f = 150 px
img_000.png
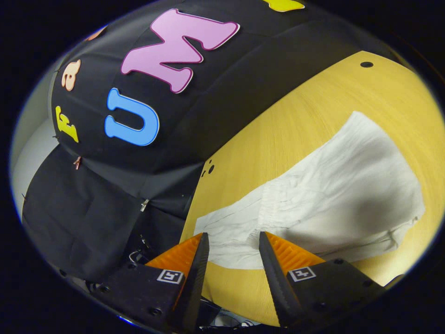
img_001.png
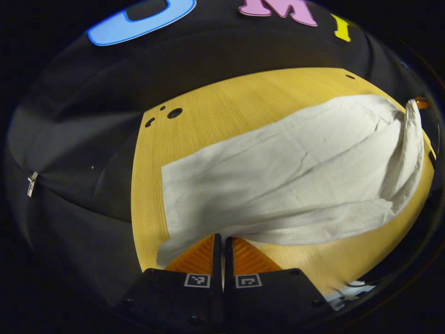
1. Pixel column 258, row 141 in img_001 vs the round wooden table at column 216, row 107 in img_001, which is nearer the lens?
It's pixel column 258, row 141 in img_001.
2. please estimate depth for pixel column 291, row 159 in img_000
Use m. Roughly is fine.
Its depth is about 0.34 metres.
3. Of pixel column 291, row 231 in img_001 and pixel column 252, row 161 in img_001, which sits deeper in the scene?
Pixel column 252, row 161 in img_001, by depth.
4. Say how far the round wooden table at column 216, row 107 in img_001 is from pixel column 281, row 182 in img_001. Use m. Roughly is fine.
Estimated: 0.30 metres.
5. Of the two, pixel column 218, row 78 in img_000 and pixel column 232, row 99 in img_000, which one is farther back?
pixel column 232, row 99 in img_000
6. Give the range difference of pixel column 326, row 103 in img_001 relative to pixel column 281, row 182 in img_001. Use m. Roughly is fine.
It's 0.09 metres deeper.
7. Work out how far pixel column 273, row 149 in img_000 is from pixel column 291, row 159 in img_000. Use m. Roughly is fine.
Looks like 0.10 metres.
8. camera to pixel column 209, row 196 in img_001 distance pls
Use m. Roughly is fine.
Roughly 0.23 metres from the viewpoint.
